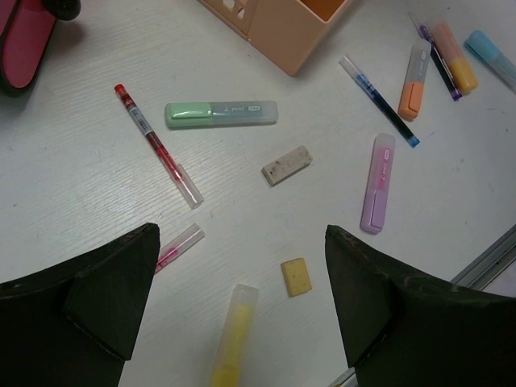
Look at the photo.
Measured from the camera, the yellow eraser is 12.3 inches away.
Relative to the camera, the purple highlighter at pixel (375,205) sits at a depth of 13.6 inches.
The estimated depth of the yellow highlighter at pixel (244,298) from the camera is 11.7 inches.
In reality, the purple highlighter at pixel (375,205) is 1.0 inches wide.
